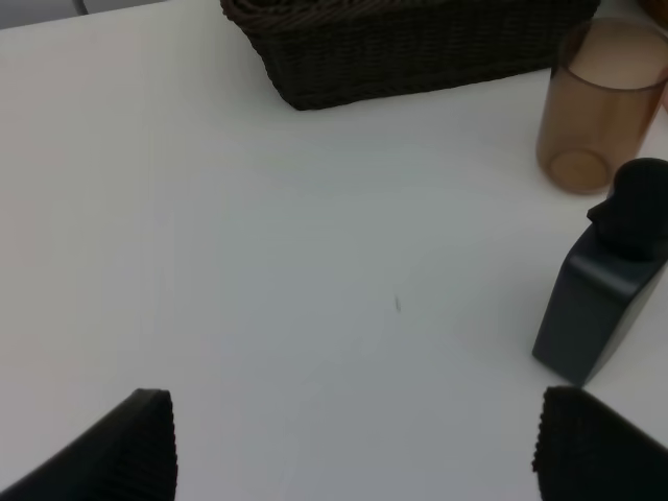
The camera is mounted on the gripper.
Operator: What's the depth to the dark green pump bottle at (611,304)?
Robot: 28 centimetres
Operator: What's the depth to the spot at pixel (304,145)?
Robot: 47 centimetres
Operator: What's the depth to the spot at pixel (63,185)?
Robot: 45 centimetres
